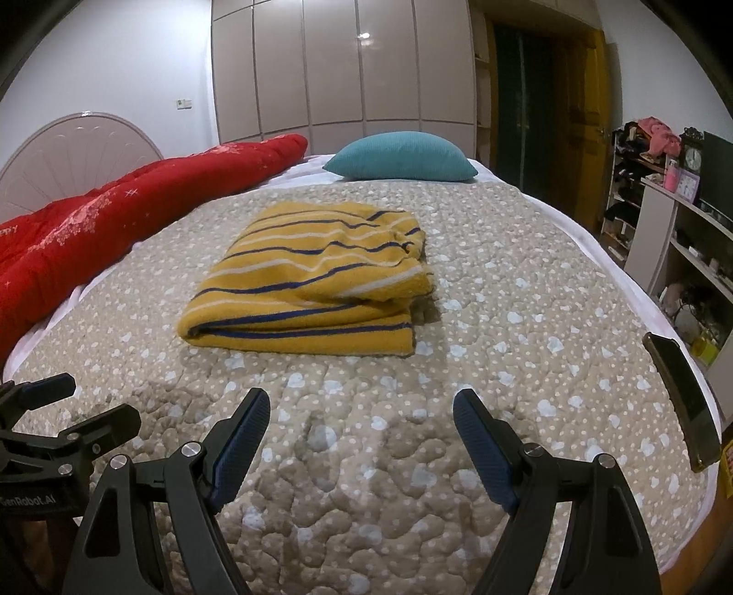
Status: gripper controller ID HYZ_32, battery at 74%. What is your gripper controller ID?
It's HYZ_32.
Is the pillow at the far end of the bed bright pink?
No, it's teal.
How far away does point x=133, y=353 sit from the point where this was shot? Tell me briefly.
Maybe 9.0 inches.
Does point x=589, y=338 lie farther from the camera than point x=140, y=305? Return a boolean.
false
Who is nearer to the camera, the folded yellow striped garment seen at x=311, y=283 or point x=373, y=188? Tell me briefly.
The folded yellow striped garment seen at x=311, y=283, it seems.
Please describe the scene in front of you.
I'm looking across a bed in a bedroom, with my gripper's open fingers at the bottom of the view. A folded striped cloth lies on the quilted cover, with a pillow behind it and a red quilt along the left side. Tall wardrobe doors stand at the back, and there are cluttered shelves on the right.
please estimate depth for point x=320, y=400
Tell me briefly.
Depth: 7.1 inches.
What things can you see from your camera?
I can see a bed with a patterned cover, a folded striped cloth, a pillow, a rolled-up red quilt, a phone, a wardrobe and some cluttered shelves.
